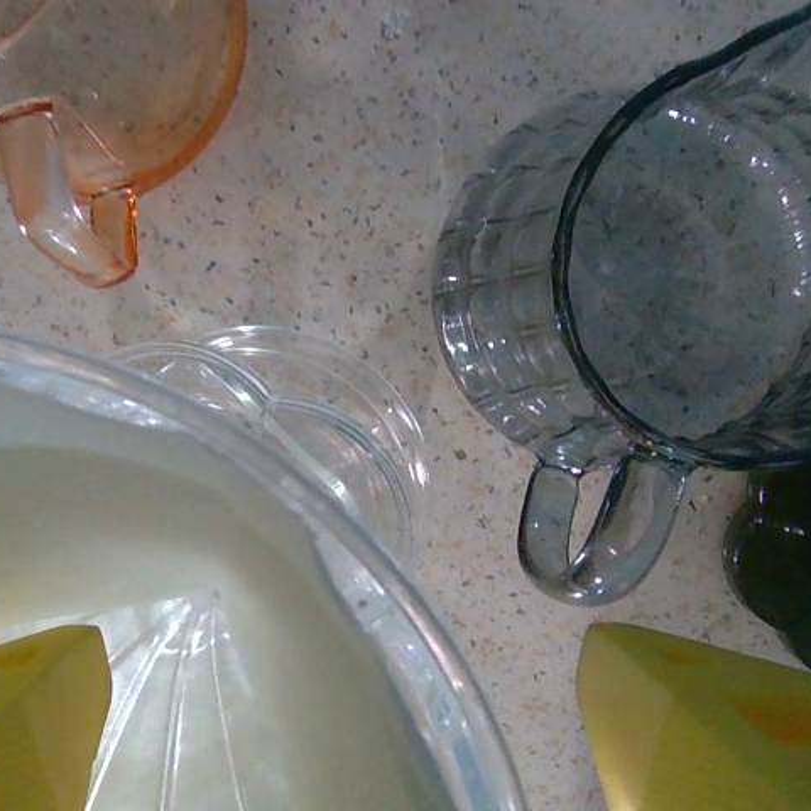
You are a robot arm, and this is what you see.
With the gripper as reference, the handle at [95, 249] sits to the left.
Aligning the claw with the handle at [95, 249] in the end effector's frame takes 2.3 in left and 1.4 in up.
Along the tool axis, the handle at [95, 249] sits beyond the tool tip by 3.7 in.
